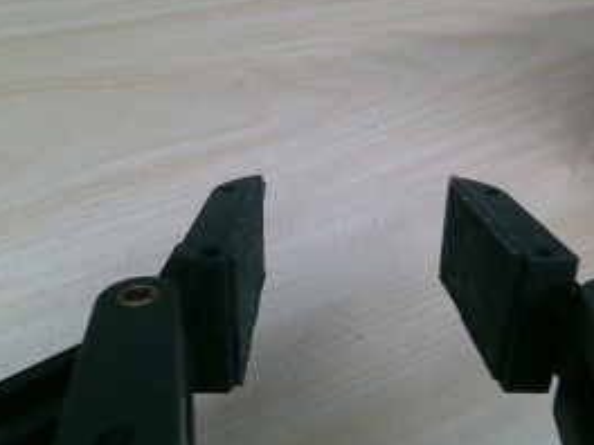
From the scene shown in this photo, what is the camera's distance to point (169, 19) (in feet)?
0.600

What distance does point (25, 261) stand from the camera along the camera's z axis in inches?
5.21

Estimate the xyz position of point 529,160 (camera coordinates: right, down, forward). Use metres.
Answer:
(0.082, -0.022, 0.168)

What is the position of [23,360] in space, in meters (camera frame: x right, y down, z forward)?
(-0.065, 0.033, 0.120)

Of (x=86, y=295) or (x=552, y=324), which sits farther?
(x=86, y=295)

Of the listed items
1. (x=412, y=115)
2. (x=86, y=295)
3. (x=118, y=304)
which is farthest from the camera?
(x=412, y=115)

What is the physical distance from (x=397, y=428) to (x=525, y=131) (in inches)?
4.58

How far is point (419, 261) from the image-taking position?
144 mm

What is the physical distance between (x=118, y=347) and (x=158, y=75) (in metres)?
0.127

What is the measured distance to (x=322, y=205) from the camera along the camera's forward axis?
150 mm

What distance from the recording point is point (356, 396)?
12.3 cm

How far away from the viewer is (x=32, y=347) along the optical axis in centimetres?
12.2

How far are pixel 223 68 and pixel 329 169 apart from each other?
0.180 feet

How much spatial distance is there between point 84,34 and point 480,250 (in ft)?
0.509

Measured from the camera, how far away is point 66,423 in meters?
0.052

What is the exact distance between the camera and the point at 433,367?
0.422 feet

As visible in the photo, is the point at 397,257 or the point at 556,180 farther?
the point at 556,180

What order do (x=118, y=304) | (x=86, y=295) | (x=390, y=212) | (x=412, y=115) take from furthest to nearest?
(x=412, y=115) > (x=390, y=212) > (x=86, y=295) > (x=118, y=304)

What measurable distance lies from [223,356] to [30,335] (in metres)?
0.068

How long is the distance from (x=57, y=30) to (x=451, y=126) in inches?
5.63

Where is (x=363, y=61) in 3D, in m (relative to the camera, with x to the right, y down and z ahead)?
(0.025, -0.061, 0.183)

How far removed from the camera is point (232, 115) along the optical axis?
16.4cm

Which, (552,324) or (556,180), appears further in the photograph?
(556,180)
